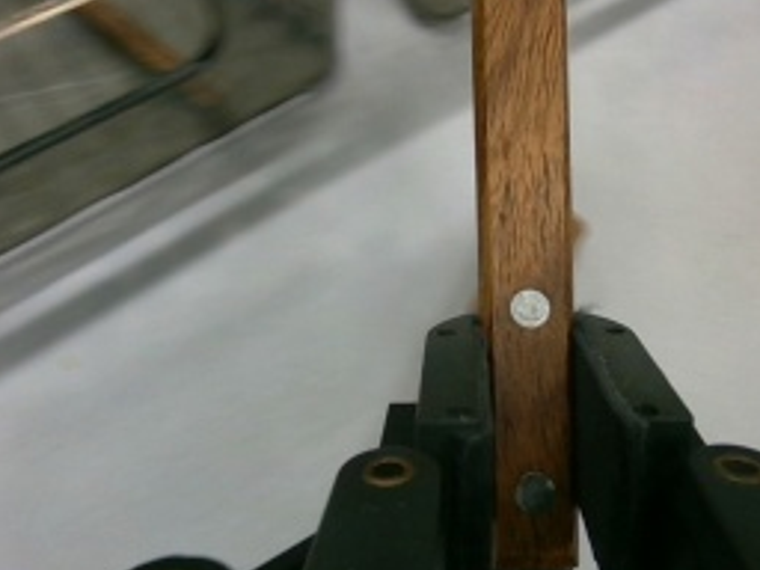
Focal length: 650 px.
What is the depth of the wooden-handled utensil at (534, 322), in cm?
8.3
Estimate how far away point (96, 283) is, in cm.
15.2
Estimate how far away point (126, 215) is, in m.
0.16
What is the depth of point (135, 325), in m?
0.15
